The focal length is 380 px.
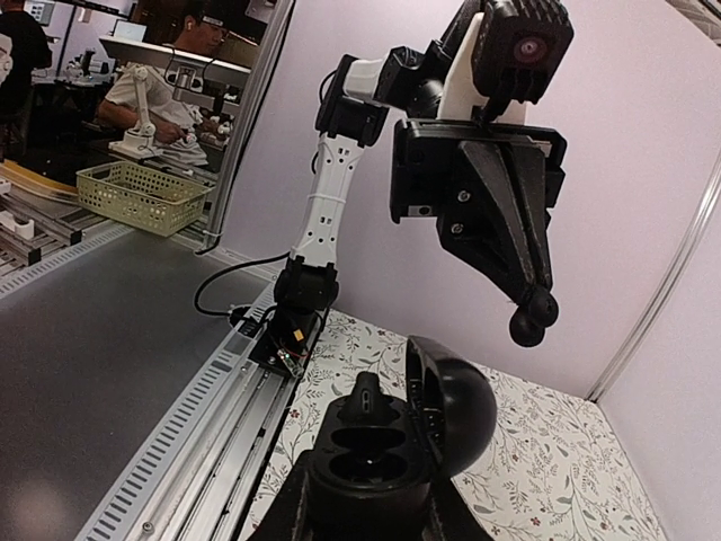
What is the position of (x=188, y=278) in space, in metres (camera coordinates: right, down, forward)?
(-0.324, 0.019, 0.671)

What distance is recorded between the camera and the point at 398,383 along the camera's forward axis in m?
0.63

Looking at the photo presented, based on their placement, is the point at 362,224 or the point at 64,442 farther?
the point at 362,224

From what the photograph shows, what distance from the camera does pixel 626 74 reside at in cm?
58.9

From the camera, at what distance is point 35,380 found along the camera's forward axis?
332mm

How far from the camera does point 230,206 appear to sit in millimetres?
789

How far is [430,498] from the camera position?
0.07 meters

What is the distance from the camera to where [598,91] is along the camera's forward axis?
0.61m

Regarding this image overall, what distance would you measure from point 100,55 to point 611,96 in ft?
13.71

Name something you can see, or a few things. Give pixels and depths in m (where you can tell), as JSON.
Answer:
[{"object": "lid", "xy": [456, 406]}, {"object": "open black charging case", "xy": [388, 463], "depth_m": 0.068}]

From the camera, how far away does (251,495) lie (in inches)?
13.78

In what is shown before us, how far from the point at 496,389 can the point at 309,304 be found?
0.42m

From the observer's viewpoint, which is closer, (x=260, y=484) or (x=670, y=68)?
(x=260, y=484)

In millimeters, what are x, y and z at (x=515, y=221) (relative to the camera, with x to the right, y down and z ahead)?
(66, -20, 156)

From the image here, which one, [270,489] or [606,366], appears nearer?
[270,489]

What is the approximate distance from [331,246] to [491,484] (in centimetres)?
42.3

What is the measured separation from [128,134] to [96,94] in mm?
3012

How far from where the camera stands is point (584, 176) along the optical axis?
68.1 centimetres
